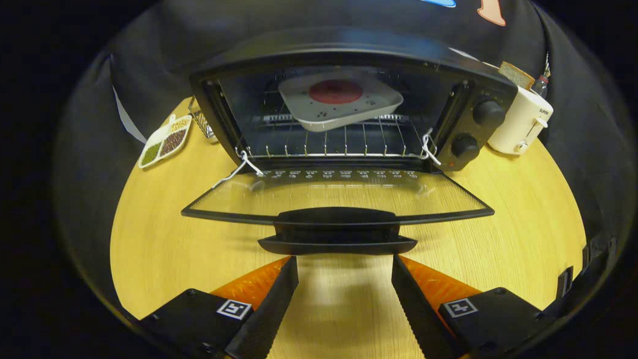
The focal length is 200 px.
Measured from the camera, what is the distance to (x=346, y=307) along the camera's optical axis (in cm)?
14.2

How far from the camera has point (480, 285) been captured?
0.422 feet

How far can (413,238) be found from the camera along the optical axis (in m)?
0.186

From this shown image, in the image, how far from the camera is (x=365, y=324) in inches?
5.01

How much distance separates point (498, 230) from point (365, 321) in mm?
215

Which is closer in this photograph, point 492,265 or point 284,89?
point 492,265

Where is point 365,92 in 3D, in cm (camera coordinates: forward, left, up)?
(25.6, -6.4, 14.6)

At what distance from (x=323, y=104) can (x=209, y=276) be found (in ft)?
0.928

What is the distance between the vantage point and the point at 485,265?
0.144 m

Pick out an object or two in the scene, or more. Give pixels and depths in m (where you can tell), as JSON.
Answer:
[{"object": "divided dish", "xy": [165, 140]}, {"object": "bread slice", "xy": [516, 73]}, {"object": "white toaster", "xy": [522, 121]}, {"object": "white tray", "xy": [342, 103], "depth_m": 0.237}, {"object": "oven door", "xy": [337, 197], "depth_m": 0.222}]

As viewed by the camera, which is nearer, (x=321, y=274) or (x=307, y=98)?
(x=321, y=274)

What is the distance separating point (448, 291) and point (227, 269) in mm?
208

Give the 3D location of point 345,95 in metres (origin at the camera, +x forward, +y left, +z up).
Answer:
(0.251, -0.034, 0.135)

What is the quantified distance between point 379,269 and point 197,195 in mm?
269

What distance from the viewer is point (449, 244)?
17.4 centimetres

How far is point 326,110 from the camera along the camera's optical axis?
22.7 centimetres

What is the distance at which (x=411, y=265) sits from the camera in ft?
0.377

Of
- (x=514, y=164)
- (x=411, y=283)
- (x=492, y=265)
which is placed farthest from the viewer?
(x=514, y=164)
